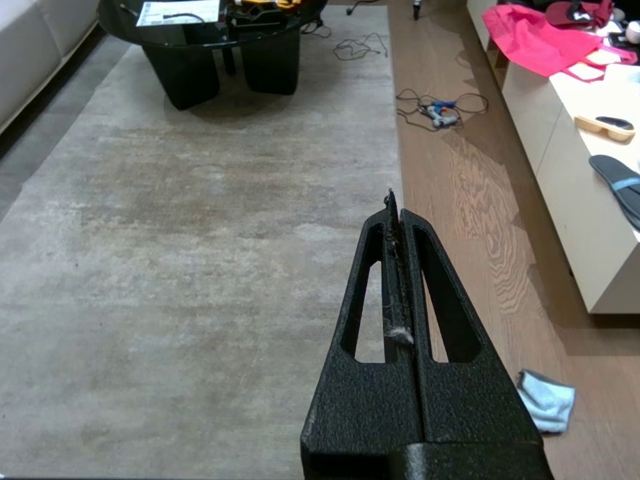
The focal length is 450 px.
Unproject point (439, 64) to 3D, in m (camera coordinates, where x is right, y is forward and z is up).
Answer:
(0.626, 2.303, 0.913)

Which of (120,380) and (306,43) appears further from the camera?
(306,43)

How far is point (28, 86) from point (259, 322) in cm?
149.8

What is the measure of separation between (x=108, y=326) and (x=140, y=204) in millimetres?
507

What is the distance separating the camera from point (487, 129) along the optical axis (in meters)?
1.910

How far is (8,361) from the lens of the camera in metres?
1.289

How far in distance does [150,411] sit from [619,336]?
1298 millimetres

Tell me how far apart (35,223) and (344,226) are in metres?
1.074

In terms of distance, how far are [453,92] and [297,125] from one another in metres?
0.786

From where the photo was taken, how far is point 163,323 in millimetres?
1342

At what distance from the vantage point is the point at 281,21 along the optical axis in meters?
1.733

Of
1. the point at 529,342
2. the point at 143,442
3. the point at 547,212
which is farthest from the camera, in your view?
the point at 547,212

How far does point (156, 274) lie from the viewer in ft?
4.796

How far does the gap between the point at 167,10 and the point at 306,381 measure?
1465mm

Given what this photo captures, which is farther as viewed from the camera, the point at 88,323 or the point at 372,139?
the point at 372,139

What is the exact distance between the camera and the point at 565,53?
4.947 feet

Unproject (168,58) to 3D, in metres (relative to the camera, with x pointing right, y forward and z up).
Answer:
(-0.602, 1.875, 0.730)

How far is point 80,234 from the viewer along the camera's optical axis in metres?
1.600

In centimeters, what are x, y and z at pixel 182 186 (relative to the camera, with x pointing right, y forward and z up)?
(-51.0, 174.3, 20.1)

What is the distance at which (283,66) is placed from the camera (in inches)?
80.39

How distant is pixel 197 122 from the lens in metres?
2.015

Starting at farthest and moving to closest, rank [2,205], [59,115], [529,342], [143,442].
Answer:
[59,115] → [2,205] → [529,342] → [143,442]

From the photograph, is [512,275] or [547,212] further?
[547,212]
